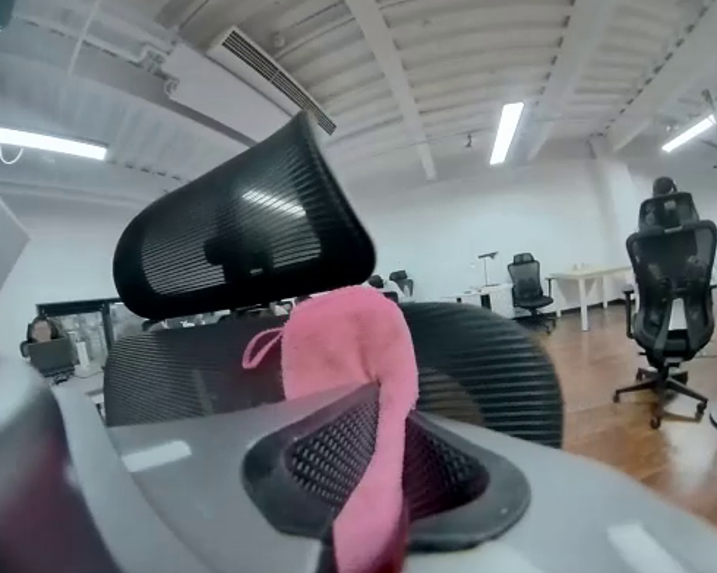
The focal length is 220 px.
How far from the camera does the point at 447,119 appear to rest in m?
2.09

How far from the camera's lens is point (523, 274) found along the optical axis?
2519mm

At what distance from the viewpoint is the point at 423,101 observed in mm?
1829

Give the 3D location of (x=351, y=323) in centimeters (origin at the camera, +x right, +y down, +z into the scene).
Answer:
(-0.4, 2.1, 12.1)

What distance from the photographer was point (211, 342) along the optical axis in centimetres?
17.6

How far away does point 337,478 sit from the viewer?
0.08m

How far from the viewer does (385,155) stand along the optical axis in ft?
9.60

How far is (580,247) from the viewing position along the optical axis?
223.7 cm

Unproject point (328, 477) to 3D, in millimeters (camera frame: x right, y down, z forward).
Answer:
(-14, 73, 71)

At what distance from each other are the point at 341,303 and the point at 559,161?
4185 millimetres

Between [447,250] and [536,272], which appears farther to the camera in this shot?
[447,250]

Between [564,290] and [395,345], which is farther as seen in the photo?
[564,290]

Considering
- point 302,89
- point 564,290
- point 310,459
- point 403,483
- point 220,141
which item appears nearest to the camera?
point 310,459

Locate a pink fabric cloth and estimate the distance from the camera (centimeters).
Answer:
[341,339], 12.2 centimeters

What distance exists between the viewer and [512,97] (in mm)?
1588

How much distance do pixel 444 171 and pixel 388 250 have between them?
1588mm

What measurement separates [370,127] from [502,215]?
2.24 meters

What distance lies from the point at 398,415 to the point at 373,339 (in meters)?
0.04
